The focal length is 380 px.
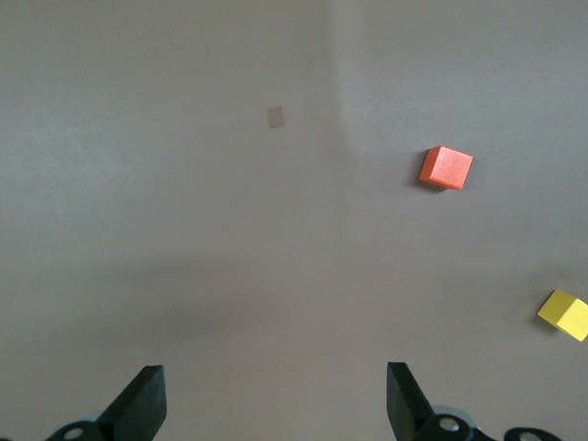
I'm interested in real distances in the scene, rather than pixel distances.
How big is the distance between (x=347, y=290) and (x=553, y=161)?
0.368 meters

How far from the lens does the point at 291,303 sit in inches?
23.08

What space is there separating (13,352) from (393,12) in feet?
2.567

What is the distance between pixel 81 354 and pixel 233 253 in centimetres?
29.6

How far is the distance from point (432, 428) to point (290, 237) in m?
0.477

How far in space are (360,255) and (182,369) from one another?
337 mm

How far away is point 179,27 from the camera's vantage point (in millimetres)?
546

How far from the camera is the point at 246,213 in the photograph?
57.3cm

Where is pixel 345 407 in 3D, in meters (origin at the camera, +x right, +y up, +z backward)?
(0.085, -0.305, -0.603)

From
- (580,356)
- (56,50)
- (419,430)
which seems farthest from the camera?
(580,356)

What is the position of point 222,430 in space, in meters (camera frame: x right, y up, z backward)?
(-0.117, -0.346, -0.610)

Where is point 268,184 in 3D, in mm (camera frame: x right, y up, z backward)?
(-38, 54, -568)

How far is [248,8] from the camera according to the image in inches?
21.36

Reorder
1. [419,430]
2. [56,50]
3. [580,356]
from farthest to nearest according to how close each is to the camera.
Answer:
1. [580,356]
2. [56,50]
3. [419,430]

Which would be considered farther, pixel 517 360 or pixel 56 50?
pixel 517 360

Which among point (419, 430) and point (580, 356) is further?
point (580, 356)

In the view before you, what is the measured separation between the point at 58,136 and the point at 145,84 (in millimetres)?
151

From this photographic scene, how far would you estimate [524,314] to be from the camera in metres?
0.583

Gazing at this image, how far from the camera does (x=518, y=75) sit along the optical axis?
546 mm

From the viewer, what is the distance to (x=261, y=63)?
1.805 feet

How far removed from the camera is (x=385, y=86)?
55.1cm

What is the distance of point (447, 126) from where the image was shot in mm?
555

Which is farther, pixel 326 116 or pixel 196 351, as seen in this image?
pixel 196 351
